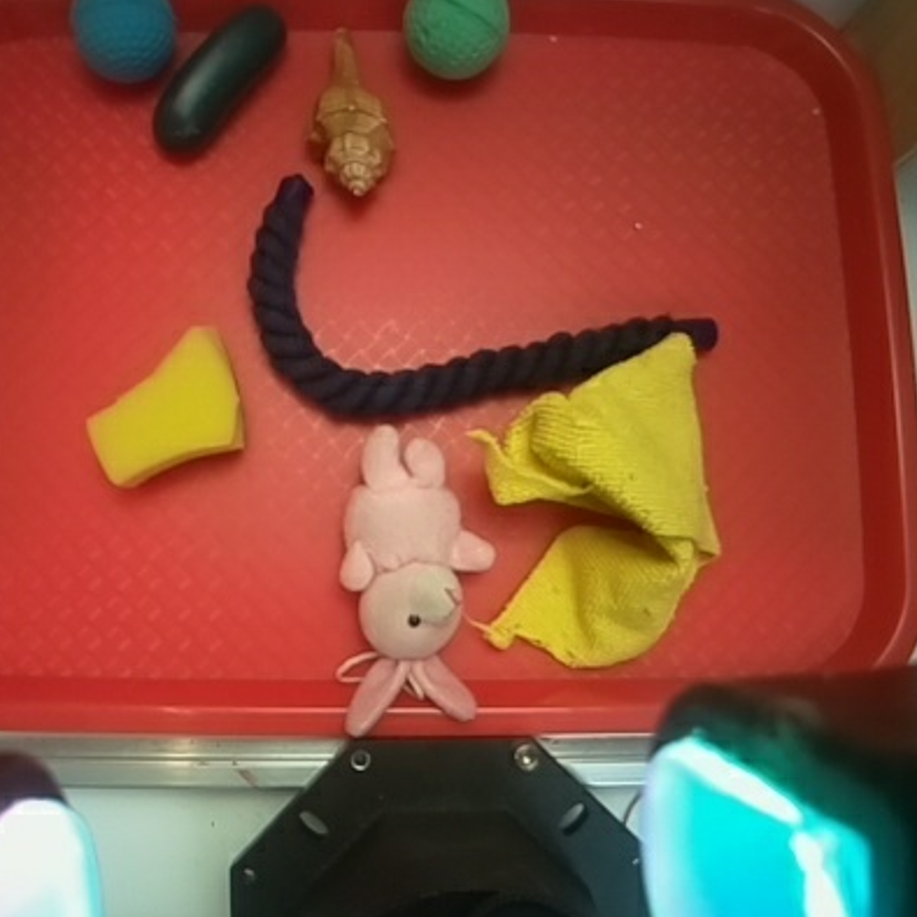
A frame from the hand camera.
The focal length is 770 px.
the pickle seen at [222, 80] overall length	0.070 meters
the pickle seen at [222, 80]_width	0.026 meters
the pickle seen at [222, 80] / the blue ball seen at [124, 24] distance	0.040 meters
the shell seen at [350, 129] distance to camera	0.277 meters
